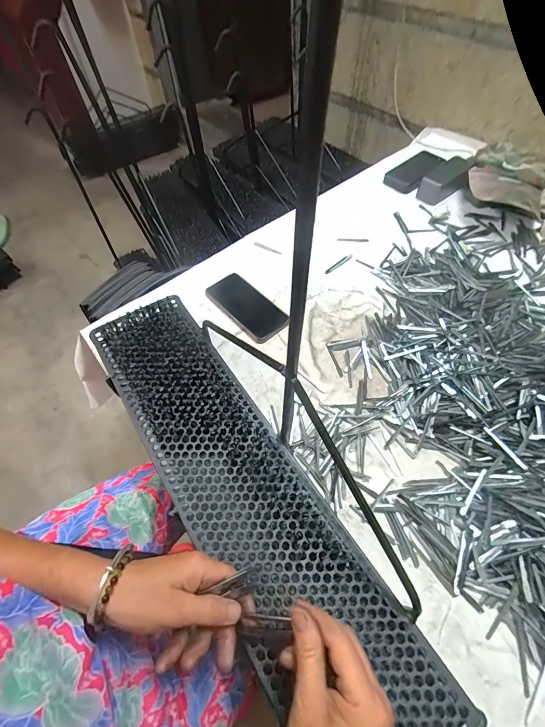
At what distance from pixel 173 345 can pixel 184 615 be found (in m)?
0.323

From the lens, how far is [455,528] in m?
0.416

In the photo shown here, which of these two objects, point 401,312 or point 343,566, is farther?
point 401,312

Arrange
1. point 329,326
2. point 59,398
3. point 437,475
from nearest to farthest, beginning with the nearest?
point 437,475, point 329,326, point 59,398

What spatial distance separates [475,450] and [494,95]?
0.950m

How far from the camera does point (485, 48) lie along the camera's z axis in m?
0.841

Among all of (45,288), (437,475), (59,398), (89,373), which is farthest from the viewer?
(45,288)

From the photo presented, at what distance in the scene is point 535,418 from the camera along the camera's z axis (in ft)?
1.564

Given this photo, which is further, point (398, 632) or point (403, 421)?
point (403, 421)

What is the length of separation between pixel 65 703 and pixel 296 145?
148.3cm

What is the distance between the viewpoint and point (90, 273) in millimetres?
1458

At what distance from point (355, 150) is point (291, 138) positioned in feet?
0.791

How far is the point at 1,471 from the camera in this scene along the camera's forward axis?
106.7 centimetres

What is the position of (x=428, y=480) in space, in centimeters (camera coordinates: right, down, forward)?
(20.8, 15.6, 45.3)

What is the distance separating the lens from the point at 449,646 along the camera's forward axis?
361mm

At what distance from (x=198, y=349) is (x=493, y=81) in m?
1.034

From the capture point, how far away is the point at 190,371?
0.459 meters

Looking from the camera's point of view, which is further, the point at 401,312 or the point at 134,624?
the point at 401,312

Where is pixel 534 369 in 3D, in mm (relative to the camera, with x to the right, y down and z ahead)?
(397, 10, 513)

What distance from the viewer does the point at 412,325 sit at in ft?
1.951

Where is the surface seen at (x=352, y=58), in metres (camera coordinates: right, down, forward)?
(0.264, -1.003, 1.116)

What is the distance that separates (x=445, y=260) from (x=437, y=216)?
0.469 feet

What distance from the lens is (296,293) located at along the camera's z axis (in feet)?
0.712
